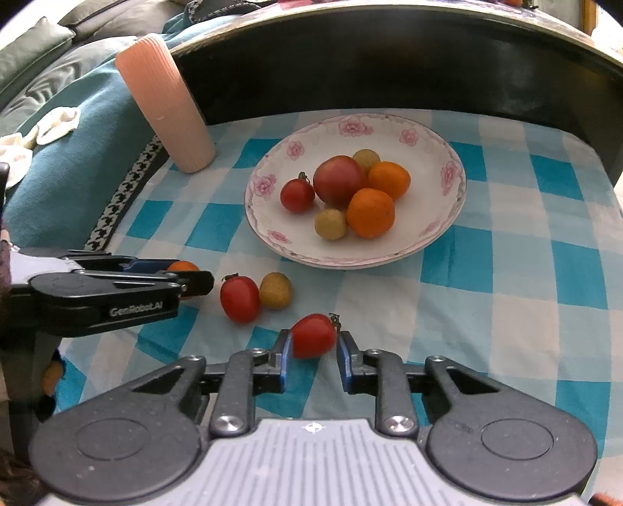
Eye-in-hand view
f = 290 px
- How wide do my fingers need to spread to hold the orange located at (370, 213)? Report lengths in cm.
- About 3.4 centimeters, judging by the image.
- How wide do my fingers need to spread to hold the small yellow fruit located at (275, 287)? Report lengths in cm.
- About 2.4 centimeters, judging by the image.
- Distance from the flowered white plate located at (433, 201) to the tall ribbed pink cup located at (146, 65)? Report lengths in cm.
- About 30.9 centimeters.
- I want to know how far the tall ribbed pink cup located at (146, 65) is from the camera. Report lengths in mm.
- The tall ribbed pink cup located at (146, 65) sits about 204 millimeters away.
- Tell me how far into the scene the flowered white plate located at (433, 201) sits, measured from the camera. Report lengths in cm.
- It's 21.5 centimeters away.
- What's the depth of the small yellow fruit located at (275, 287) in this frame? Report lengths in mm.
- Approximately 203 millimeters.
